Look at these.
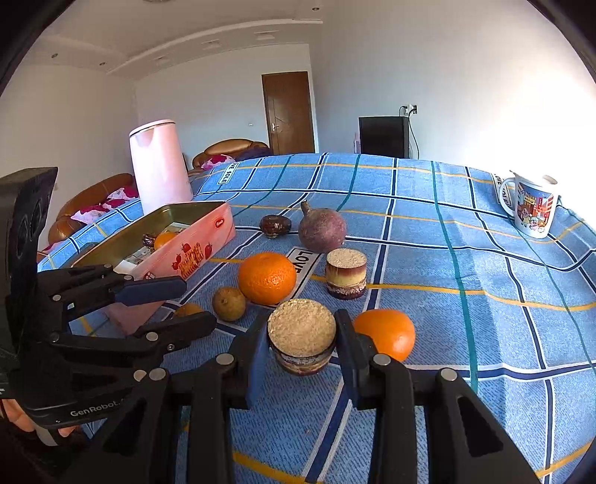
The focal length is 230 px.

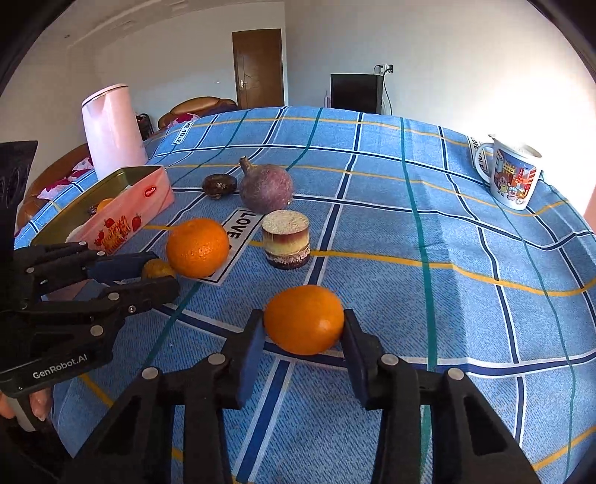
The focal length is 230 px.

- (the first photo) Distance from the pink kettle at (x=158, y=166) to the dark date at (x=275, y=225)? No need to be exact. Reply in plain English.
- Between the dark date at (x=275, y=225) and the pink kettle at (x=158, y=166), the distance is 35 cm.
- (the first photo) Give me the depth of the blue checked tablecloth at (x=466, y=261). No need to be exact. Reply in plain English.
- By my estimate, the blue checked tablecloth at (x=466, y=261) is 19 cm from the camera.
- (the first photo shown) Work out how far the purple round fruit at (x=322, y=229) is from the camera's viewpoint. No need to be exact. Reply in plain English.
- The depth of the purple round fruit at (x=322, y=229) is 22 cm.
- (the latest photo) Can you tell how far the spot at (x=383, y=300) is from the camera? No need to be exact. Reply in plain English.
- Looking through the camera, the spot at (x=383, y=300) is about 14 cm away.
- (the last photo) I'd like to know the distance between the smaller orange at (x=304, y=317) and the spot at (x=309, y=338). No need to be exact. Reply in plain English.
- As the crow flies, the smaller orange at (x=304, y=317) to the spot at (x=309, y=338) is 1 cm.
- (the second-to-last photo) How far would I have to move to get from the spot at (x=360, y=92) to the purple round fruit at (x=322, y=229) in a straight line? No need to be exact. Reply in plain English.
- Going straight from the spot at (x=360, y=92) to the purple round fruit at (x=322, y=229) covers 262 cm.
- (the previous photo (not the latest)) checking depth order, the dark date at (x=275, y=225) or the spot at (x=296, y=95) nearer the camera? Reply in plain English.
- Of the two, the dark date at (x=275, y=225) and the spot at (x=296, y=95), the one nearest the camera is the dark date at (x=275, y=225).
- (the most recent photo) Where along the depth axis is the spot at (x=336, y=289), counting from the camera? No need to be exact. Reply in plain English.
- Seen from the camera, the spot at (x=336, y=289) lies at a depth of 14 cm.
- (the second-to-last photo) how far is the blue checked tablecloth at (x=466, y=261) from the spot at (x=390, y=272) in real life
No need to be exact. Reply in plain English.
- In the real scene, the spot at (x=390, y=272) and the blue checked tablecloth at (x=466, y=261) are separated by 9 cm, point to point.
